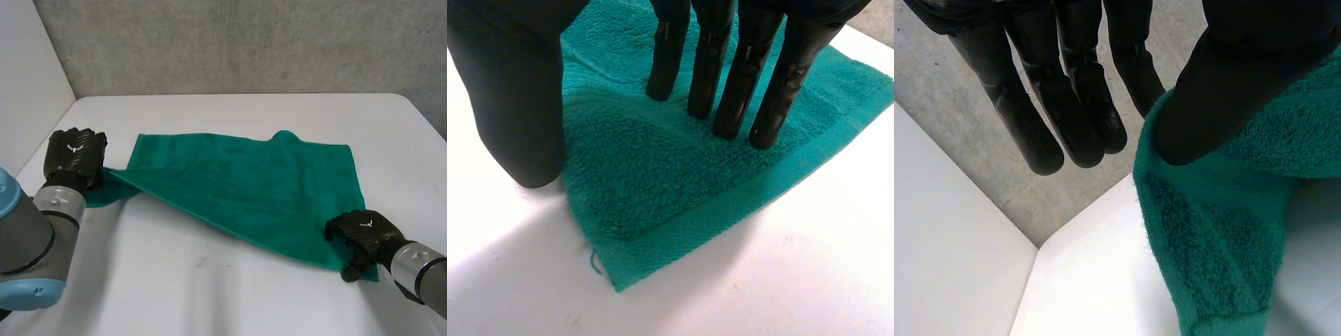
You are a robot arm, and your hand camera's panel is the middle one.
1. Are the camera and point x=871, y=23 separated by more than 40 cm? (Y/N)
Y
